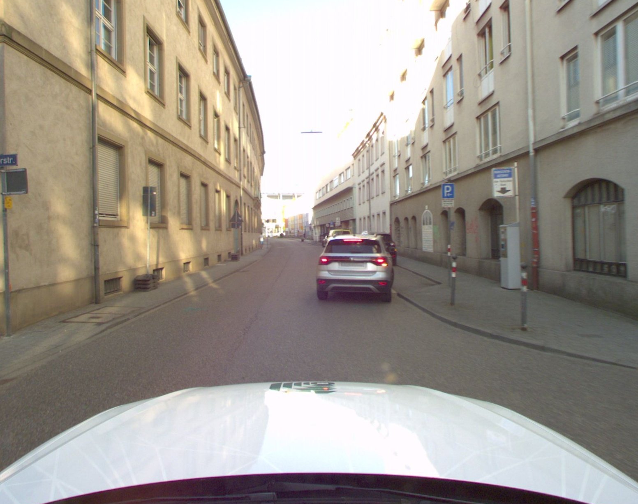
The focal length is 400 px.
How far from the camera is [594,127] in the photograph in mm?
7889

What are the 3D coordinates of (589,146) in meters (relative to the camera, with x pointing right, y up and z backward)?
(5.30, 2.07, -8.10)

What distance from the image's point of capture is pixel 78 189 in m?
8.52

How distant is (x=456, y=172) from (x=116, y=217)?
38.8 ft

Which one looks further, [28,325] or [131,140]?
[131,140]

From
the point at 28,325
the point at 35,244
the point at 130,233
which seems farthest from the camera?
the point at 130,233

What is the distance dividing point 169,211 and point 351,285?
26.8ft

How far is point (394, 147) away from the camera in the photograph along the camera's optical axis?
86.8ft

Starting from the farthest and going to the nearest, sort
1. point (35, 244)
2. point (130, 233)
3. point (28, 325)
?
point (130, 233) > point (35, 244) > point (28, 325)

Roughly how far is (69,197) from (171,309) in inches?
128

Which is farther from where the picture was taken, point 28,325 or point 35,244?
point 35,244

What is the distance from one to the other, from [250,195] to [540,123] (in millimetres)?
27802

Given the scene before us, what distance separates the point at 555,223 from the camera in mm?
9286

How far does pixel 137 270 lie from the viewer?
11.4m

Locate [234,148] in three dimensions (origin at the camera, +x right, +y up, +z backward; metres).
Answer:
(-5.84, 7.01, -26.57)

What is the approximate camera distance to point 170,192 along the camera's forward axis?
46.1ft

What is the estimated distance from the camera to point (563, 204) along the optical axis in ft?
29.7

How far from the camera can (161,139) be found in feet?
43.5

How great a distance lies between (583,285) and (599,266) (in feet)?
1.53

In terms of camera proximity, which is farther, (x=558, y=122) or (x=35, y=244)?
(x=558, y=122)

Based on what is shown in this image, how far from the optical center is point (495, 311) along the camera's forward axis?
7655 mm

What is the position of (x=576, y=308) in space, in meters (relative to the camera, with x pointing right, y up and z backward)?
(4.82, -1.04, -7.87)

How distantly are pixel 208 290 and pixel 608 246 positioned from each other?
30.5 feet
